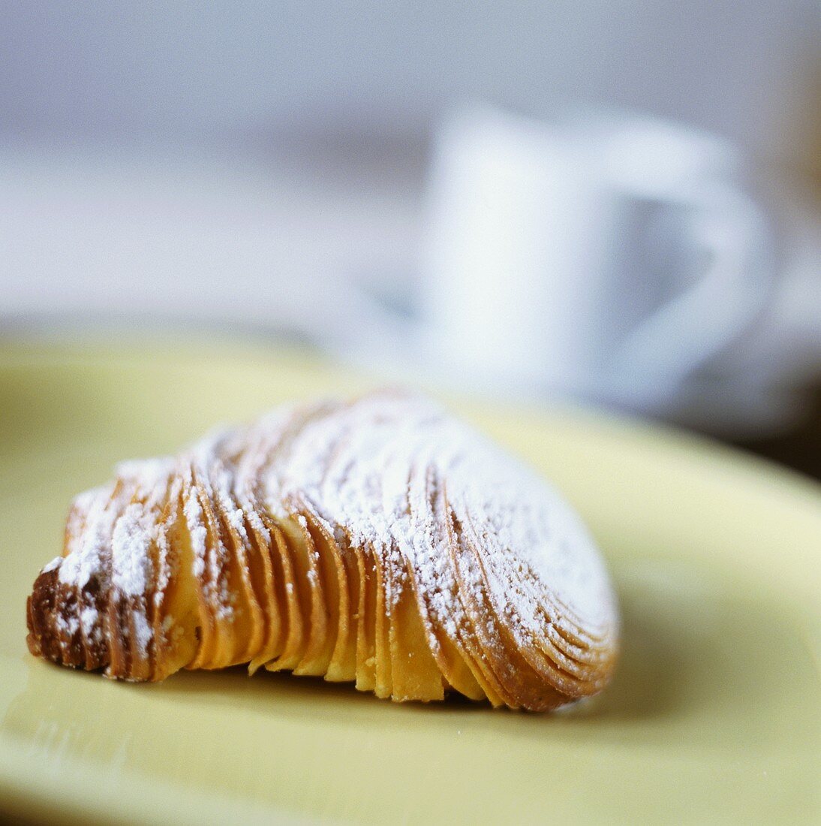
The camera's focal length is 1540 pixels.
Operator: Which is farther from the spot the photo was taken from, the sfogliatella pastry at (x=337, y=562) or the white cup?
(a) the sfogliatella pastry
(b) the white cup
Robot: (b) the white cup
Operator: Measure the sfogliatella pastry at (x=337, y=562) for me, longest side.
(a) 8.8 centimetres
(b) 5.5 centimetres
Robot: (a) 8.8 centimetres
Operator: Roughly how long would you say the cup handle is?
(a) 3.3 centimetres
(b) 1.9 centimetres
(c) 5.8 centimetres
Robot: (c) 5.8 centimetres
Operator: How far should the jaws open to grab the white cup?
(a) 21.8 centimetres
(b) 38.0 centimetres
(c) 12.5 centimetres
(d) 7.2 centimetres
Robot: (d) 7.2 centimetres
